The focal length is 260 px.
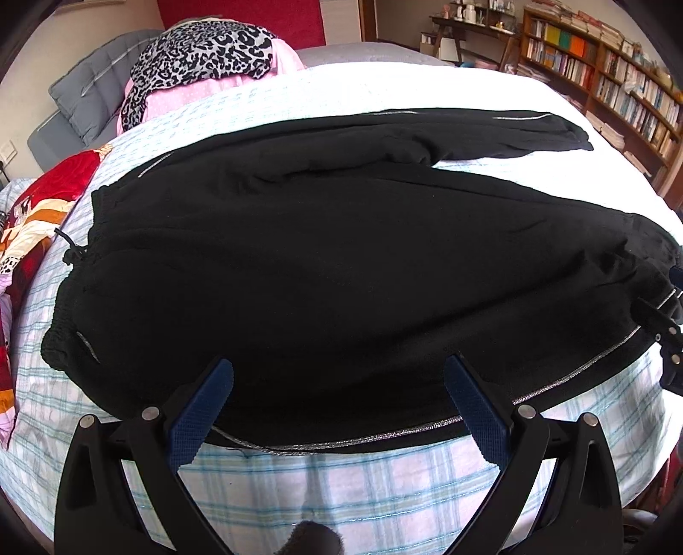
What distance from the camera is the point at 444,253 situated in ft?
0.607

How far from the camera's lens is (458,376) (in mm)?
94

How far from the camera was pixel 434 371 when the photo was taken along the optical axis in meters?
0.139

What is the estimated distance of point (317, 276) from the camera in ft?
0.578

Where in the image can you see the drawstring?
[71,252]

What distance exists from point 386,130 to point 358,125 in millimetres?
72

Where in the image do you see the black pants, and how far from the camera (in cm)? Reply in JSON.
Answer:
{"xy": [299, 265], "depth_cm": 18.1}

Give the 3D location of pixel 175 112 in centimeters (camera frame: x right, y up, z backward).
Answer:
(-36.7, 37.9, -41.3)

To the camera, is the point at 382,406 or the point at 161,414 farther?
the point at 382,406

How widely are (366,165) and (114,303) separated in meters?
0.264

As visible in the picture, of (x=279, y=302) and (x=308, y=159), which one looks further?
(x=308, y=159)

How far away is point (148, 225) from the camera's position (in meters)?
0.204

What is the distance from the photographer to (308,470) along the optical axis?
0.111 m

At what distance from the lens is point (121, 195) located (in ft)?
0.805

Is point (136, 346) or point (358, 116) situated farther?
point (358, 116)

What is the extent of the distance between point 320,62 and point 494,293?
5.816ft

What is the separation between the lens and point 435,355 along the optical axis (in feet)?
0.474

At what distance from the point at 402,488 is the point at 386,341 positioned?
87mm

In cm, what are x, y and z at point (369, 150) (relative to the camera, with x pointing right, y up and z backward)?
(2.9, 12.8, -23.1)
